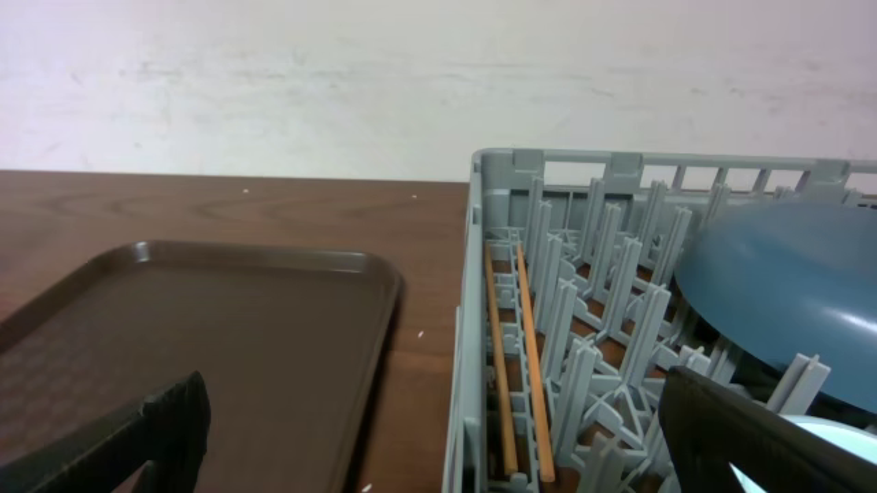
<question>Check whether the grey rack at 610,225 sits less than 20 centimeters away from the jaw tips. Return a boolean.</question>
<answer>false</answer>
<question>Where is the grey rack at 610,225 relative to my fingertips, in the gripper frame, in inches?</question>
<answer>right: 5.7 inches, down: 2.7 inches, forward: 10.7 inches</answer>
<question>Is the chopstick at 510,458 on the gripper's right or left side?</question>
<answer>right</answer>
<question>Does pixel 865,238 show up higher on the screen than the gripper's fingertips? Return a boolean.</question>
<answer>true</answer>
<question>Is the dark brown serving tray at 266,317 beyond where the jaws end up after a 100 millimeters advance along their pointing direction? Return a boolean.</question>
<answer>true</answer>
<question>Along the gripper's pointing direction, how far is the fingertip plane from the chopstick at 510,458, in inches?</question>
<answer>~3.9 inches</answer>
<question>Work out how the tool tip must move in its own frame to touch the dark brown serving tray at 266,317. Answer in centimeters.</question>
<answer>left: 14.2 centimeters, down: 13.9 centimeters, forward: 24.0 centimeters</answer>
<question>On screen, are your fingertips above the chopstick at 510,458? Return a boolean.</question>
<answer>true</answer>
